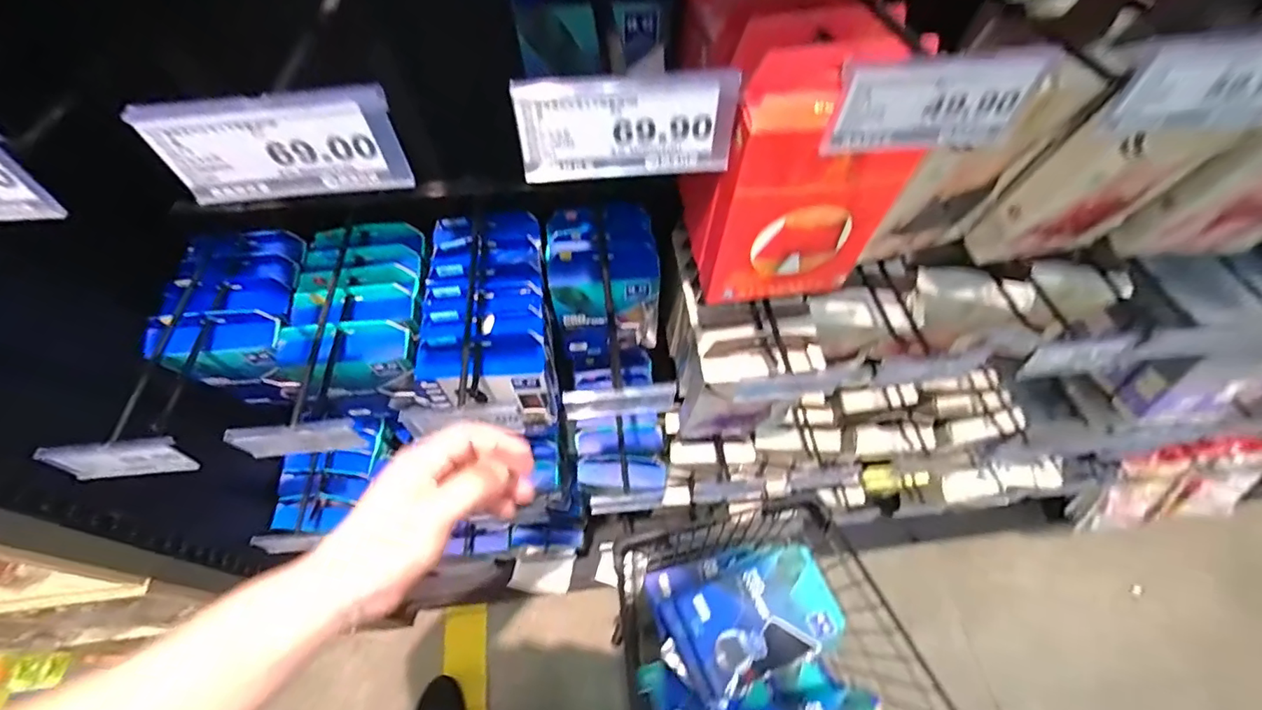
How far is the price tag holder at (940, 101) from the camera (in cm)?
26.7
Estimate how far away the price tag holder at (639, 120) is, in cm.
25.5
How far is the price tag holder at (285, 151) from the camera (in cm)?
24.2
